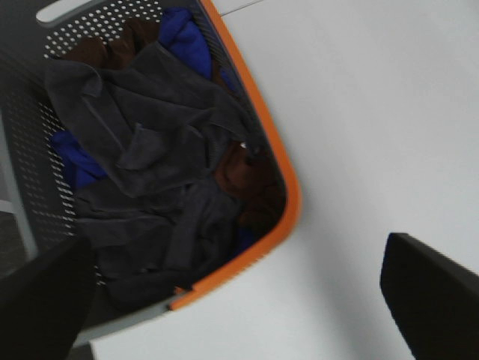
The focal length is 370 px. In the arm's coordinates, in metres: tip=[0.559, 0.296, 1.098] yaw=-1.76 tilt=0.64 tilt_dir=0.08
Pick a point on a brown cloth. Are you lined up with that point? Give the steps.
Brown cloth: at (246, 176)
Where the gripper would land if lowered straight down: (287, 258)
Gap right in the picture ~ -0.037 m
Gap up in the picture ~ 0.086 m
Picture right, in the arm's axes = (cos(yaw), sin(yaw)) = (cos(-1.76), sin(-1.76)) = (-0.188, -0.982)
Picture up, in the arm's axes = (-sin(yaw), cos(yaw)) = (0.982, -0.188)
Move = gap right * picture right + gap up * picture up = -0.037 * (-0.188, -0.982) + 0.086 * (0.982, -0.188) = (0.091, 0.020) m
Goal = tip + move = (0.559, 0.296) + (0.091, 0.020) = (0.650, 0.316) m
Distance to move = sqrt(0.091**2 + 0.020**2) = 0.093 m
Lined up (within 0.02 m)? 0.093 >= 0.02, so no
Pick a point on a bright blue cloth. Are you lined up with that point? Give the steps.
Bright blue cloth: at (184, 42)
Where the gripper would land if lowered straight down: (287, 258)
Gap right in the picture ~ -0.123 m
Gap up in the picture ~ 0.272 m
Picture right, in the arm's axes = (cos(yaw), sin(yaw)) = (cos(-1.76), sin(-1.76)) = (-0.188, -0.982)
Picture up, in the arm's axes = (-sin(yaw), cos(yaw)) = (0.982, -0.188)
Move = gap right * picture right + gap up * picture up = -0.123 * (-0.188, -0.982) + 0.272 * (0.982, -0.188) = (0.290, 0.070) m
Goal = tip + move = (0.559, 0.296) + (0.290, 0.070) = (0.849, 0.366) m
Distance to move = sqrt(0.290**2 + 0.070**2) = 0.298 m
Lined up (within 0.02 m)? 0.298 >= 0.02, so no
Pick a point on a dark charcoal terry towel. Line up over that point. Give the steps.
Dark charcoal terry towel: at (149, 142)
Where the gripper would land if lowered straight down: (287, 258)
Gap right in the picture ~ -0.146 m
Gap up in the picture ~ 0.125 m
Picture right, in the arm's axes = (cos(yaw), sin(yaw)) = (cos(-1.76), sin(-1.76)) = (-0.188, -0.982)
Picture up, in the arm's axes = (-sin(yaw), cos(yaw)) = (0.982, -0.188)
Move = gap right * picture right + gap up * picture up = -0.146 * (-0.188, -0.982) + 0.125 * (0.982, -0.188) = (0.150, 0.120) m
Goal = tip + move = (0.559, 0.296) + (0.150, 0.120) = (0.709, 0.416) m
Distance to move = sqrt(0.150**2 + 0.120**2) = 0.192 m
Lined up already (within 0.02 m)? 0.192 >= 0.02, so no
